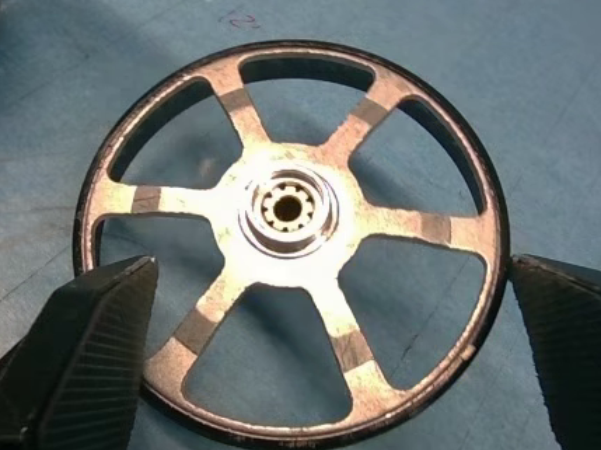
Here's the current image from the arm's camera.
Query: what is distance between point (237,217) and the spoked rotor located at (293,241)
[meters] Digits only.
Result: 0.011
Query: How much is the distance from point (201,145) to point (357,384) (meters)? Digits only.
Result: 0.078
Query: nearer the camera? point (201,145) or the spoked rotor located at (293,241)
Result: spoked rotor located at (293,241)
